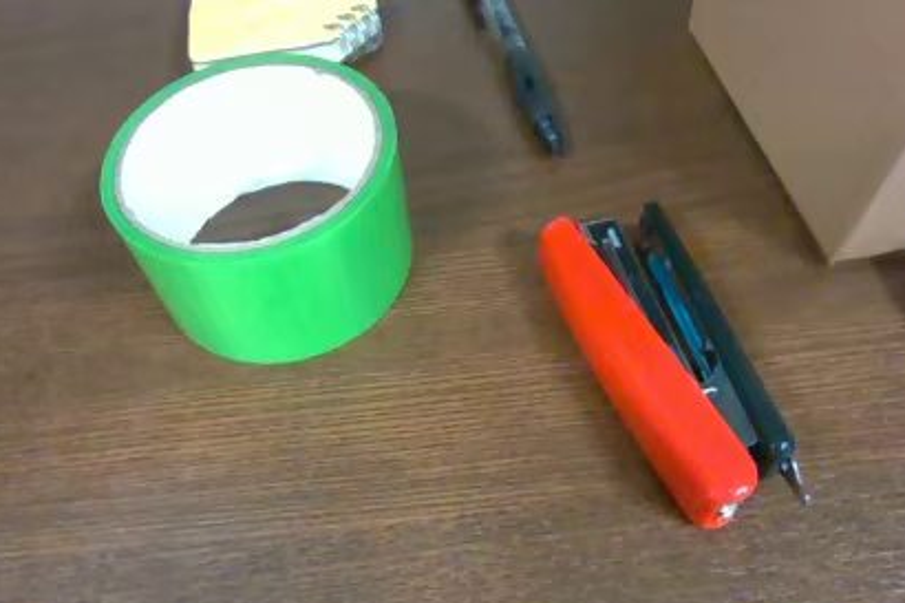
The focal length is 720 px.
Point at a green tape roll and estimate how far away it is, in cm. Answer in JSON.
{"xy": [270, 120], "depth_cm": 24.6}
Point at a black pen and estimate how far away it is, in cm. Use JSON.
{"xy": [526, 80], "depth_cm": 28.2}
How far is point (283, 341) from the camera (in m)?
0.22
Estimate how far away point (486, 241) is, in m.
0.25
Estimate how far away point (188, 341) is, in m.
0.24
